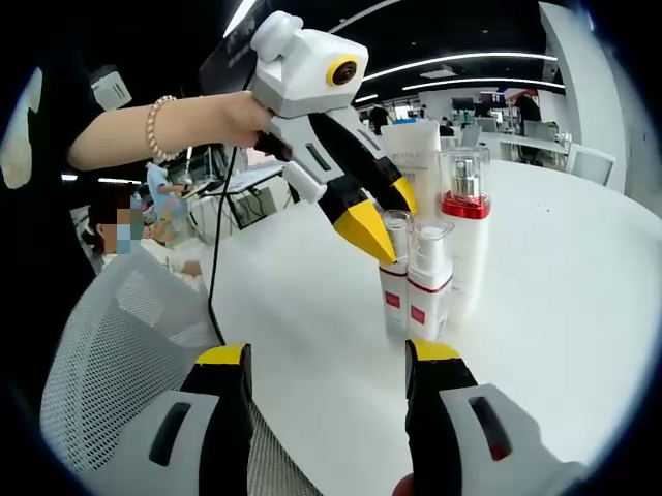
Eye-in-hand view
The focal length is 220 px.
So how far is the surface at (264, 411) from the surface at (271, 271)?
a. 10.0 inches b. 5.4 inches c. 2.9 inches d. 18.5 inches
a. 10.0 inches

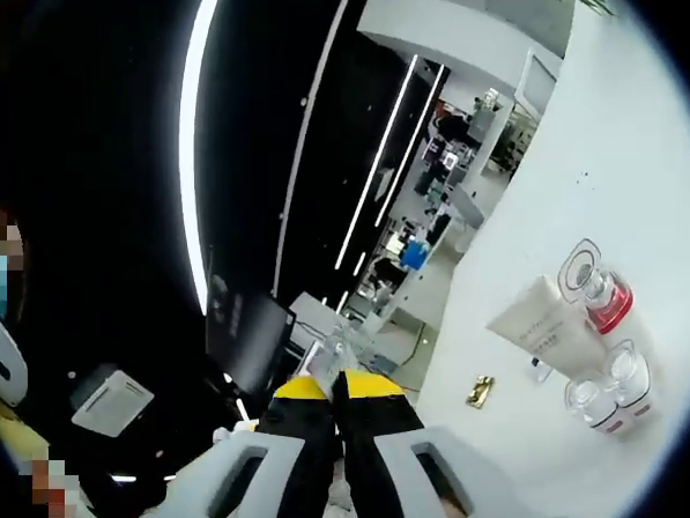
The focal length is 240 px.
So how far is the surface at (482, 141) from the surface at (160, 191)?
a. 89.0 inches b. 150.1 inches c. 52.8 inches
b. 150.1 inches

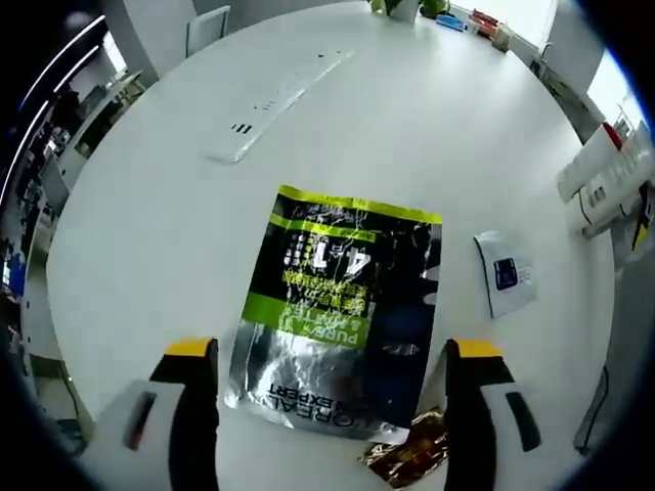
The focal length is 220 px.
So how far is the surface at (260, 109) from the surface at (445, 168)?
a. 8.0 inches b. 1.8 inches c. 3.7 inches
a. 8.0 inches

